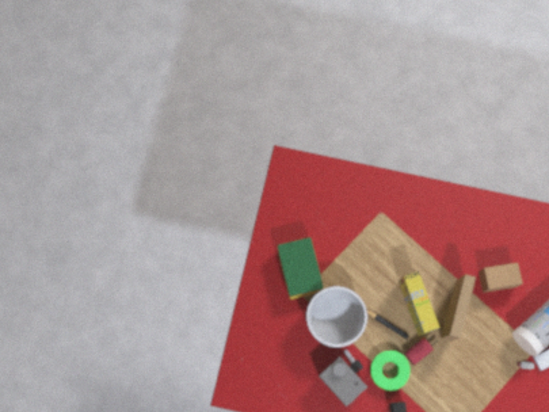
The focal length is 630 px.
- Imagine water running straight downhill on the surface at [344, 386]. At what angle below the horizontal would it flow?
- 0 degrees
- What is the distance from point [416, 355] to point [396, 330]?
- 60 millimeters
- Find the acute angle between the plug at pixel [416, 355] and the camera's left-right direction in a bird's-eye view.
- 37 degrees
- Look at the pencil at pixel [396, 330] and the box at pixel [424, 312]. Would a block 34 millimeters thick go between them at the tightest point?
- no
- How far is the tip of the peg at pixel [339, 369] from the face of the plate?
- 11 millimeters
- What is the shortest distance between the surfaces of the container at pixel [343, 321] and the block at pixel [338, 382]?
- 18 millimeters
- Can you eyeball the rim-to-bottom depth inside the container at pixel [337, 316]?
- 55 millimeters
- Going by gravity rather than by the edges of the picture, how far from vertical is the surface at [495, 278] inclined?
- 89 degrees
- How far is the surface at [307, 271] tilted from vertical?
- 90 degrees
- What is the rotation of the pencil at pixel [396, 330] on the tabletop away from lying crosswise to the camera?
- 34 degrees
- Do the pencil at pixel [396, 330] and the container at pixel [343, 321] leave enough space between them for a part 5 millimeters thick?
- yes
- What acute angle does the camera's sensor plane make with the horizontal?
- 17 degrees
